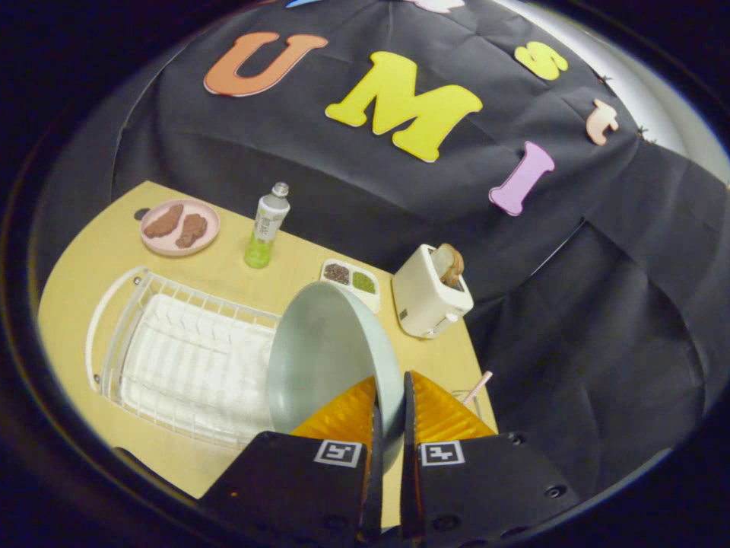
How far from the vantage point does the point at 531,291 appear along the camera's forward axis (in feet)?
2.818

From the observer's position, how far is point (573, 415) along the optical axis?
16.88 inches

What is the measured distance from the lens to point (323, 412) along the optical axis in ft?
0.317

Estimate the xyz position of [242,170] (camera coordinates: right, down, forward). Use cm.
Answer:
(-36.8, -34.2, 58.4)

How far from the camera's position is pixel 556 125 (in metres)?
0.460

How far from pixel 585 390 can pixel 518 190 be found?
2.702 ft

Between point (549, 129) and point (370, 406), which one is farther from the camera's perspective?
point (549, 129)

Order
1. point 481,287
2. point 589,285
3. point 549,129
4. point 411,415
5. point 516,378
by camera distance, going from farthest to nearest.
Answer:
1. point 481,287
2. point 516,378
3. point 589,285
4. point 549,129
5. point 411,415

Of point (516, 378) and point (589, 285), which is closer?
point (589, 285)

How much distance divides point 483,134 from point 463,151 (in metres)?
0.094

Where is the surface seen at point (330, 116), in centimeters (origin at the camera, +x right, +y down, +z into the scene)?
(-10.9, -47.4, 50.9)

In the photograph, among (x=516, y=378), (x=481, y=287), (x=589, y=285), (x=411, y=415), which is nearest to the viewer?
(x=411, y=415)

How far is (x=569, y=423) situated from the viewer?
1.393ft

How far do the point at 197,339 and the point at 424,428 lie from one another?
406 millimetres

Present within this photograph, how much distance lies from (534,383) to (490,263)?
574 millimetres

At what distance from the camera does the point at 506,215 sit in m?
0.728

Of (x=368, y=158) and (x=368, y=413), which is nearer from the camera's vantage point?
(x=368, y=413)

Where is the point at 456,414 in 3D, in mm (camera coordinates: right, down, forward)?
(39, 73, 87)

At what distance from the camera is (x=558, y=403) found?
1.688ft

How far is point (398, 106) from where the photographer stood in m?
0.497

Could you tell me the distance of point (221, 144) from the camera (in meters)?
0.506

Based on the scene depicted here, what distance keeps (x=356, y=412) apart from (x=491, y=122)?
2.648 ft

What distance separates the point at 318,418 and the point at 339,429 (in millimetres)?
13
